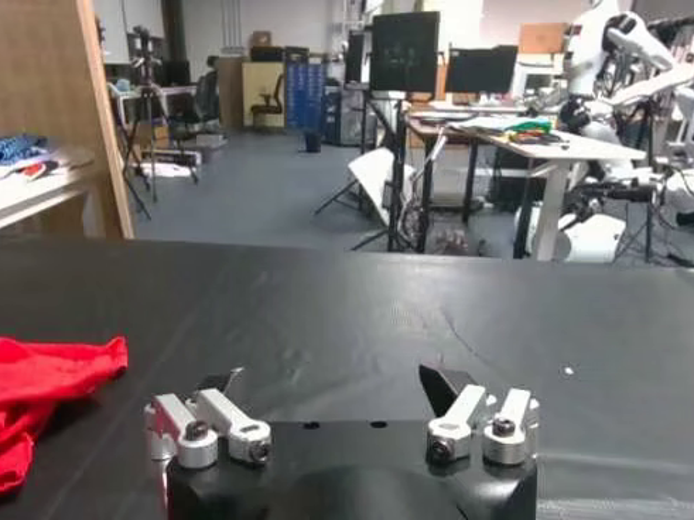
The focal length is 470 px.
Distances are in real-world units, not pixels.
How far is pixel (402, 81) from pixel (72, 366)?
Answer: Around 2.00 meters.
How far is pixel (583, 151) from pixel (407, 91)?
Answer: Around 0.85 meters.
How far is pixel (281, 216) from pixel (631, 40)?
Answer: Around 2.24 meters.
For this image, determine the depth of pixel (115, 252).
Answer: I'd say 0.61 meters.
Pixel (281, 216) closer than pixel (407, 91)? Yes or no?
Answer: No
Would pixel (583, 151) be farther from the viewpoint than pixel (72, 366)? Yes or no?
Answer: Yes
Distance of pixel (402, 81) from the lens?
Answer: It's 2.08 meters away.
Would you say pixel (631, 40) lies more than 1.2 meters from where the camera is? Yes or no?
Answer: Yes
